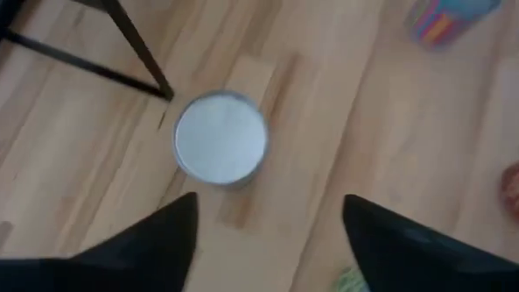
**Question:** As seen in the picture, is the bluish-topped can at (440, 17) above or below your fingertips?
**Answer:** In the picture, the bluish-topped can at (440, 17) is above the fingertips.

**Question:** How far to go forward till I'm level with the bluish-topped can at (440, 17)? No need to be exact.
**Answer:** 22 cm or so.

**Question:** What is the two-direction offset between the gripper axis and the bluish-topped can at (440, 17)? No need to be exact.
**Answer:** You'd move 18 cm right and 9 cm up.

